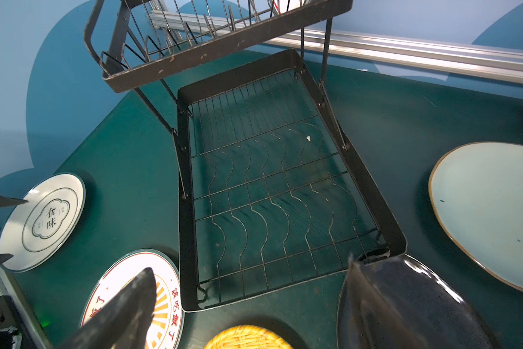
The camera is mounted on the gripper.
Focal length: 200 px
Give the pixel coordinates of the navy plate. <409, 307>
